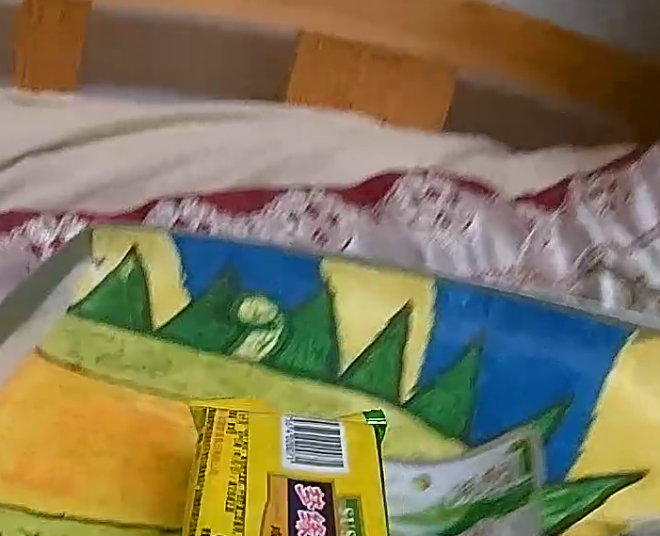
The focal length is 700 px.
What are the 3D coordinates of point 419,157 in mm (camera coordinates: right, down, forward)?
(55, -69, 429)

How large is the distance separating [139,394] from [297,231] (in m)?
0.130

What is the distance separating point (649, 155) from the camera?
0.428m

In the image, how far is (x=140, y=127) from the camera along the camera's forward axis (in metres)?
0.405

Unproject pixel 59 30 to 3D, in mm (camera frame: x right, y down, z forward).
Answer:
(-176, -167, 430)

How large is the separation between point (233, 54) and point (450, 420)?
302 millimetres

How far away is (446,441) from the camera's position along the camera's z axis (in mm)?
273

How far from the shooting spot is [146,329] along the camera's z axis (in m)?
0.313

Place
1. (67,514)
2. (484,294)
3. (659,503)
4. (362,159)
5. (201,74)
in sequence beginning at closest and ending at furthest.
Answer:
(67,514) < (659,503) < (484,294) < (362,159) < (201,74)

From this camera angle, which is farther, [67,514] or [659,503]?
[659,503]

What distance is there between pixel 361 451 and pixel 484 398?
0.463 feet

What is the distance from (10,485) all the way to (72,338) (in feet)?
0.294

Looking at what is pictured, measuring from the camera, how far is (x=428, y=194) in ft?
1.277

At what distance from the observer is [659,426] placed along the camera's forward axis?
0.289 metres

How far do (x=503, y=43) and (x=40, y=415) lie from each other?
40.6 centimetres

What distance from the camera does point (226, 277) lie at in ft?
1.094

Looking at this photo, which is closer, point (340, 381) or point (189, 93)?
point (340, 381)

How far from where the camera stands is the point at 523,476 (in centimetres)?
22.5

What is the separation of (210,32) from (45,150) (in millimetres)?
147

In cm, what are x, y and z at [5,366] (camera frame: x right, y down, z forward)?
(-13.7, 3.8, 27.1)

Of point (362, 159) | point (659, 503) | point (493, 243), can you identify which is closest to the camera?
point (659, 503)

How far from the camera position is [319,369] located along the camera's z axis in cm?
30.2

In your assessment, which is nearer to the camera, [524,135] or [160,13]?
[160,13]
